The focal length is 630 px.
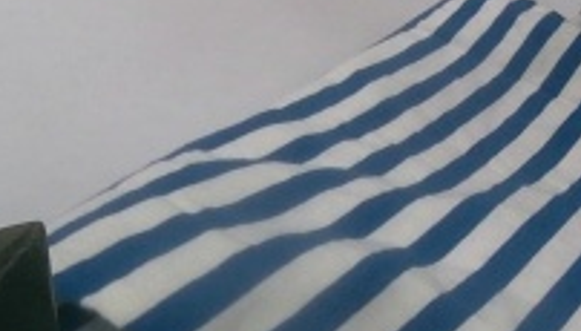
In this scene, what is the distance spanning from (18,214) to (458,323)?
5.20 inches

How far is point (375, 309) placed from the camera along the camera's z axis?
167 millimetres

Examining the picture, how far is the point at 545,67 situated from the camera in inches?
11.75

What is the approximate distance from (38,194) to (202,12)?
0.423 ft

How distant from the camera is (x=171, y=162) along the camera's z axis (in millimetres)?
202

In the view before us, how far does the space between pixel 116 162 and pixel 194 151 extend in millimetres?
26

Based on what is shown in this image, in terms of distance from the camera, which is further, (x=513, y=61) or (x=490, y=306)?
(x=513, y=61)

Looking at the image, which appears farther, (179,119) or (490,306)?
(179,119)

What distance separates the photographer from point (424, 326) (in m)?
0.171

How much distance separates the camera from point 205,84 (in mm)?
245

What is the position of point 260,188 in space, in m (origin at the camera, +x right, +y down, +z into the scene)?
(-0.010, 0.007, 0.195)

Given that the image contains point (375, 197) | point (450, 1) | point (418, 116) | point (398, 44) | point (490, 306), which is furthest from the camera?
point (450, 1)

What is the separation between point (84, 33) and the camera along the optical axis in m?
0.256

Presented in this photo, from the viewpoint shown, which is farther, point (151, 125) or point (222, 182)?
point (151, 125)

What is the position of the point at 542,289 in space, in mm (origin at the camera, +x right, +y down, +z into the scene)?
(80, 40, 199)

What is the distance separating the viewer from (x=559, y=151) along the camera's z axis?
257mm

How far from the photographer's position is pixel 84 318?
158 mm

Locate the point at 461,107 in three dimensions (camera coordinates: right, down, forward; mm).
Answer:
(72, -24, 267)

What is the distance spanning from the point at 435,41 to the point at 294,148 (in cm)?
11.6

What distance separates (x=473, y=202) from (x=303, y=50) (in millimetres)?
104

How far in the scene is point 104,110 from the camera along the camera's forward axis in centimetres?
22.2

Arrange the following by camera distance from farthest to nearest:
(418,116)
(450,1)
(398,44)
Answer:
(450,1) > (398,44) > (418,116)

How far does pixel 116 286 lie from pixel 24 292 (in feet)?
0.228
